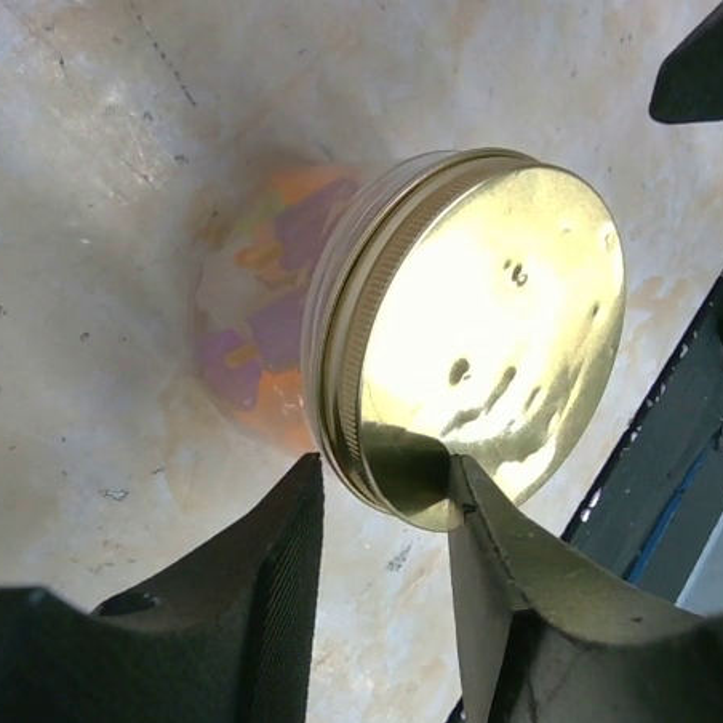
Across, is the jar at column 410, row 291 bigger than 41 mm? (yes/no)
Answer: Yes
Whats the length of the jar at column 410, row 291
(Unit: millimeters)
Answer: 102 mm
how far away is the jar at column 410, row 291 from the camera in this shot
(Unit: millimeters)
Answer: 126 mm
